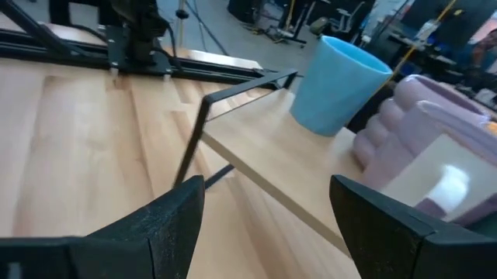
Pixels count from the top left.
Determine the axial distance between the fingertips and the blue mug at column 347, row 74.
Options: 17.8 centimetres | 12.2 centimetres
17.8 centimetres

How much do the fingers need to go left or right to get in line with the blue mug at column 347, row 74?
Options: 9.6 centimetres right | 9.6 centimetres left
9.6 centimetres right

